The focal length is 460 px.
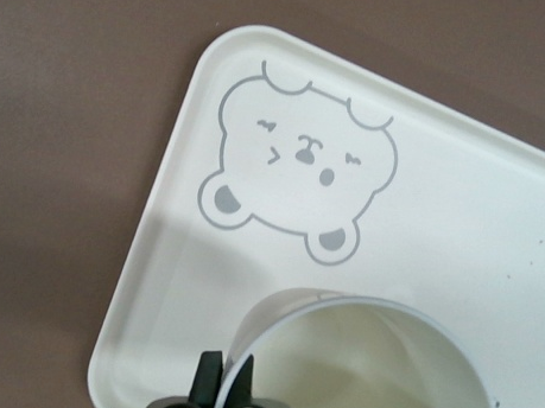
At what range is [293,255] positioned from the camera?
9.95 inches

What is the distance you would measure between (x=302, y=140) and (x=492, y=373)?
18.6 cm

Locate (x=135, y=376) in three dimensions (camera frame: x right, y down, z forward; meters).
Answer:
(-0.074, 0.093, 0.241)

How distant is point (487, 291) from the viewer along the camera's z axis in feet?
0.91

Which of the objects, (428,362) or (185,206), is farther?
(185,206)

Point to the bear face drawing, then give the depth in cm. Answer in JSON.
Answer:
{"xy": [300, 164], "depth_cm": 24.9}

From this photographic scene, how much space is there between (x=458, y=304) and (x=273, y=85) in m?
0.17

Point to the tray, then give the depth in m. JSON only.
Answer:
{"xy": [512, 218], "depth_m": 0.277}

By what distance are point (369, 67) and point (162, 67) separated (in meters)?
0.11

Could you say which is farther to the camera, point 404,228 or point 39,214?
point 404,228

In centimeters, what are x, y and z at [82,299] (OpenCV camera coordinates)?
(-10.0, 5.0, 23.6)

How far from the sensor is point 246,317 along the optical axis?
0.23 meters

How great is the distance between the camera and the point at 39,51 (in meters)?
0.22

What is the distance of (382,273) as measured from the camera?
264mm

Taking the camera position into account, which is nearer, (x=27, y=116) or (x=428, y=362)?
(x=428, y=362)

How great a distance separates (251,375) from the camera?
5.63 inches

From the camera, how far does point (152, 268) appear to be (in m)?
0.24

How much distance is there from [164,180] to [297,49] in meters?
0.10

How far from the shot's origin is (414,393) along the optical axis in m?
0.17
